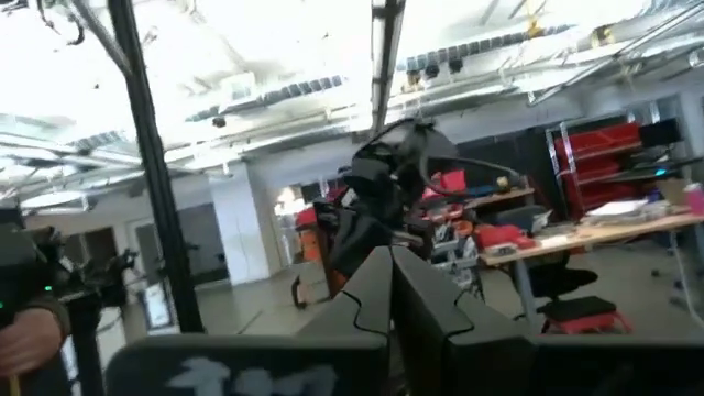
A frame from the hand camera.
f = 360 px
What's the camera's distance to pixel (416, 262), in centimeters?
About 9.0 cm.

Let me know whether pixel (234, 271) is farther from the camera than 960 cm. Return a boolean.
false

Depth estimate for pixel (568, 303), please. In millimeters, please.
I'd estimate 2324 mm.

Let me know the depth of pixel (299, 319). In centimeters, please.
It's 384.5 cm away.

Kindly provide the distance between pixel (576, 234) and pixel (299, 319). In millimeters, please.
Just about 2798 mm.

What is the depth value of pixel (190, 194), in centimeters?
Looks like 507.9 cm.

